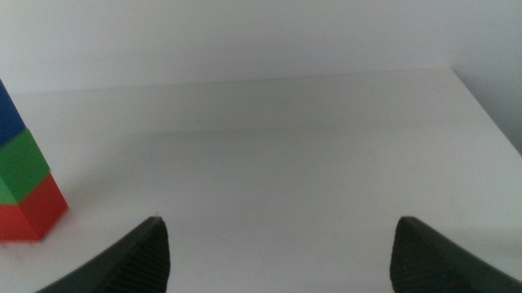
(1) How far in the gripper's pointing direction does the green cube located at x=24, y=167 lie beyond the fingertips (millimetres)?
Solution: 213 mm
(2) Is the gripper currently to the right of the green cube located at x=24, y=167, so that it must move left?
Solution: yes
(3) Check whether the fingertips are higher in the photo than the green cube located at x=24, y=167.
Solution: no
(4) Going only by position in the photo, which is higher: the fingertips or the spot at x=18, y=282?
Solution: the fingertips
